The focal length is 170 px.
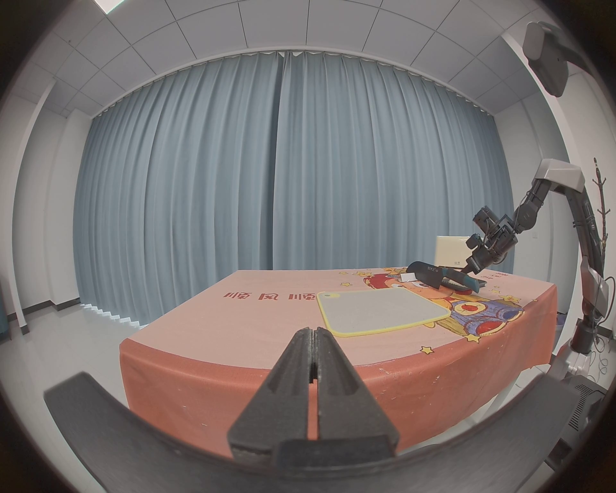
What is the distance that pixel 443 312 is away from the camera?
10.12 inches

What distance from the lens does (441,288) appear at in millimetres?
401

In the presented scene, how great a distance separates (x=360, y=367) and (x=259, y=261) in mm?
1081

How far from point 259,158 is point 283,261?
0.787 metres

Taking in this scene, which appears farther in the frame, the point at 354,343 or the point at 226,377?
the point at 354,343

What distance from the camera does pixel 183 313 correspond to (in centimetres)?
27.4

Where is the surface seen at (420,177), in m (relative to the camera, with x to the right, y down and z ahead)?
(0.995, -0.600, 1.217)

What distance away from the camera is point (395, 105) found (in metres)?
1.152

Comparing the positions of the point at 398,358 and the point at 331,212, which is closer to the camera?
the point at 398,358

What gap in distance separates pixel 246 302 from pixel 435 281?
0.519m

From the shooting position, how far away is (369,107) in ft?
3.793

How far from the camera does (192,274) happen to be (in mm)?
1186

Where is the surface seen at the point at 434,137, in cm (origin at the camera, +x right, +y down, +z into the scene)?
(125.3, -106.4, 118.6)

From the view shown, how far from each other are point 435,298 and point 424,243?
3.909 ft

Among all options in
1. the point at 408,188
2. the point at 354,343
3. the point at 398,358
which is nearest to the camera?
the point at 398,358

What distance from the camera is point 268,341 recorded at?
8.50 inches

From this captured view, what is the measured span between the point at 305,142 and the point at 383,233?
0.926m

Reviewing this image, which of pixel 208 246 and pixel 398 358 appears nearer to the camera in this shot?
pixel 398 358

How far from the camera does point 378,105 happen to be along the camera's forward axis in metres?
1.166

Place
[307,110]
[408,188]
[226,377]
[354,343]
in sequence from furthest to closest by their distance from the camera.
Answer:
1. [408,188]
2. [307,110]
3. [354,343]
4. [226,377]

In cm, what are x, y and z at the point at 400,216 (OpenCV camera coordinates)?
(76.2, -24.3, 122.8)

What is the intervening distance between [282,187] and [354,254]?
2.372 ft

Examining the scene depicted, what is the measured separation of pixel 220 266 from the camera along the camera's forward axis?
1.203 m
